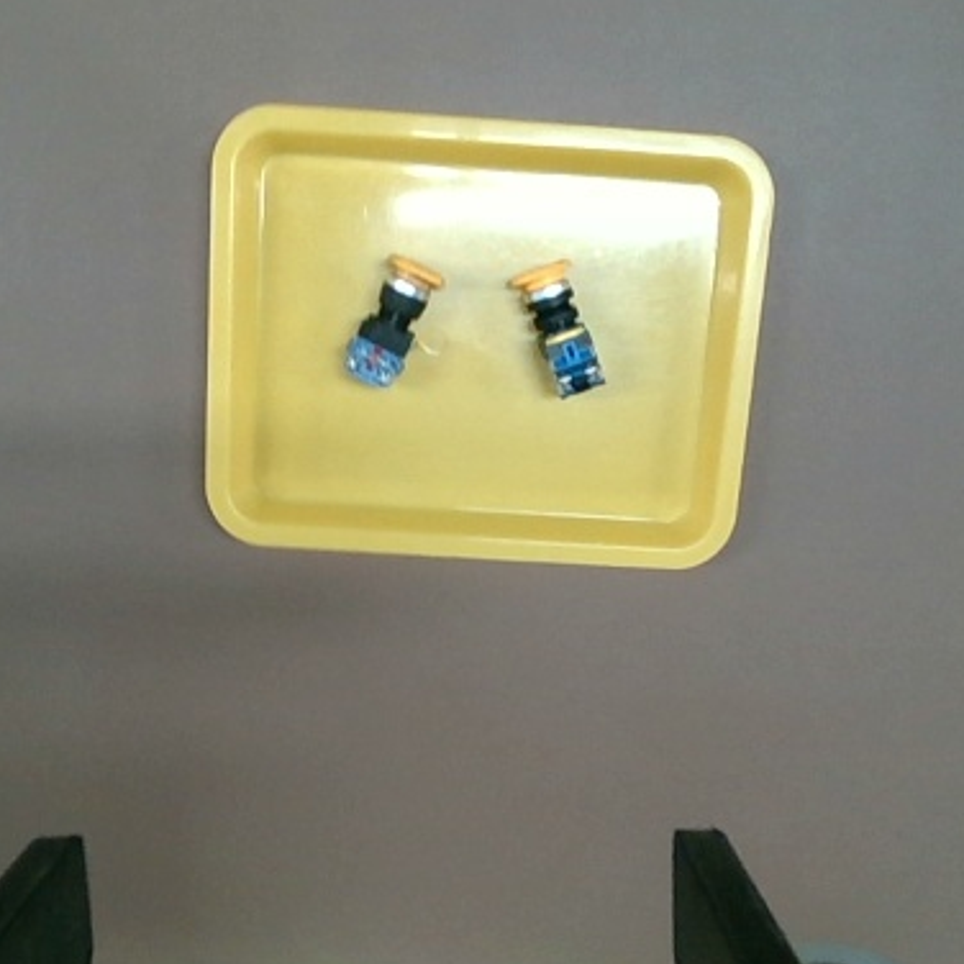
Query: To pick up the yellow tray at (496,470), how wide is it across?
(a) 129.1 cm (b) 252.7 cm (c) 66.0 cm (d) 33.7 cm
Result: d
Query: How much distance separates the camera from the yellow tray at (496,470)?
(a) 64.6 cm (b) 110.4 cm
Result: a
